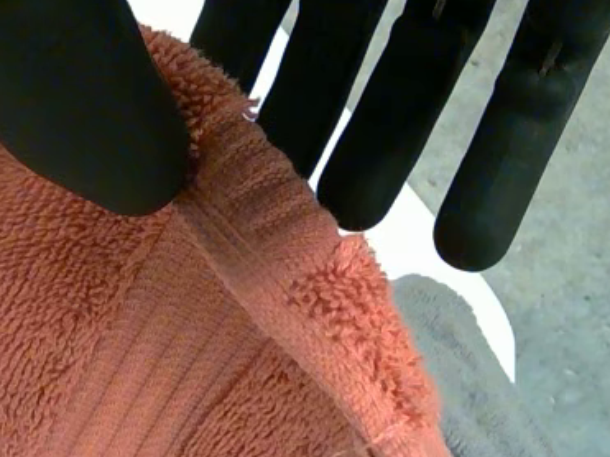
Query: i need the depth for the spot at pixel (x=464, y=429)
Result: 9.7 inches
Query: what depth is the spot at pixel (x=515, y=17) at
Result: 21.4 inches
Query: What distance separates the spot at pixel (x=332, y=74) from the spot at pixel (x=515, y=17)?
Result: 18.3 inches
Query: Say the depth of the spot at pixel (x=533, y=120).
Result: 4.7 inches
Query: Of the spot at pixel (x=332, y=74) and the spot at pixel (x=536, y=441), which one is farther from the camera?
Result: the spot at pixel (x=536, y=441)
